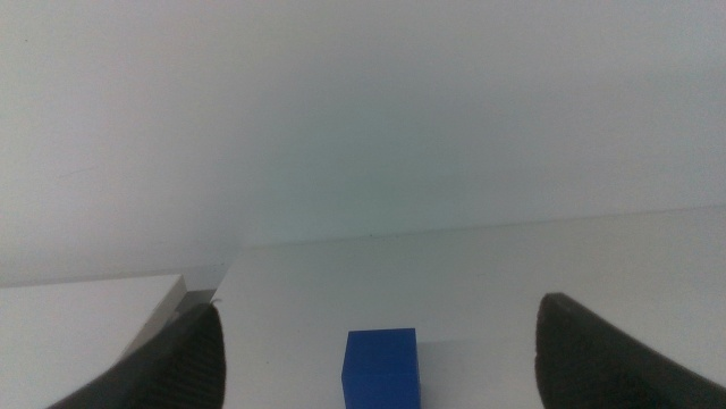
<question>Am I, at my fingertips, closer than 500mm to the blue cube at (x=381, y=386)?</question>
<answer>yep</answer>
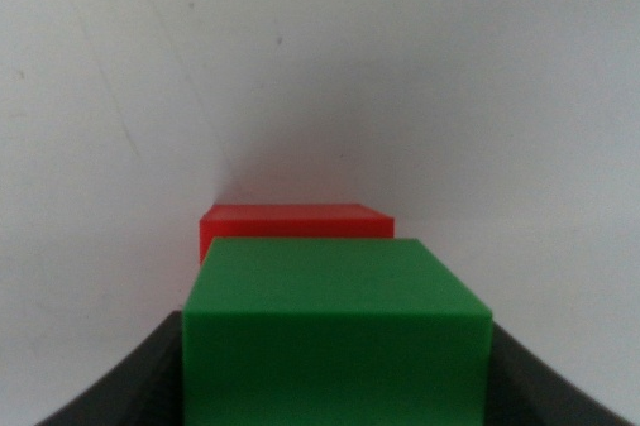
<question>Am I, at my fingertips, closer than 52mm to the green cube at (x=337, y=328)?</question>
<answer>yep</answer>
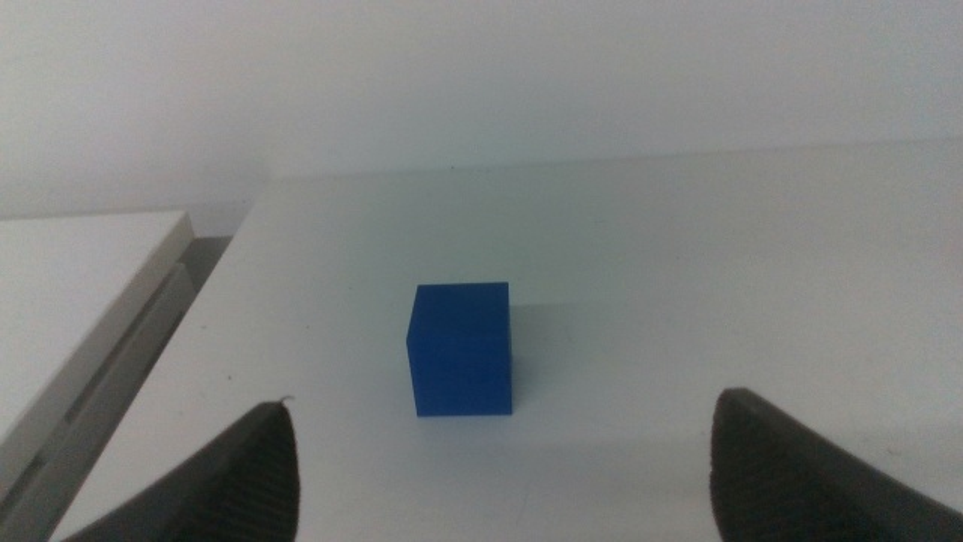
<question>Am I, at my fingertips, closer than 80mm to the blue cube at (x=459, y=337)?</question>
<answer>nope</answer>
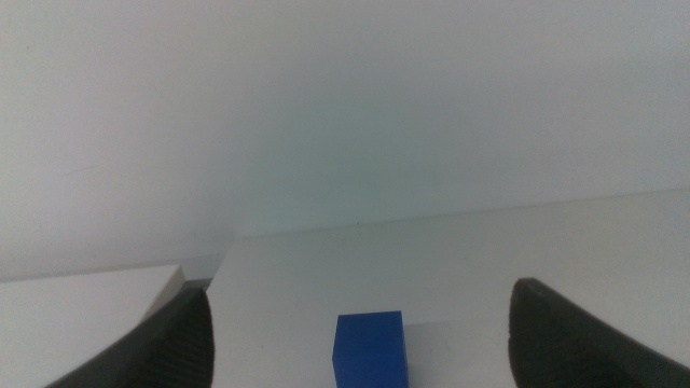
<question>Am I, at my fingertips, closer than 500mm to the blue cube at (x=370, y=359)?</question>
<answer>yep</answer>
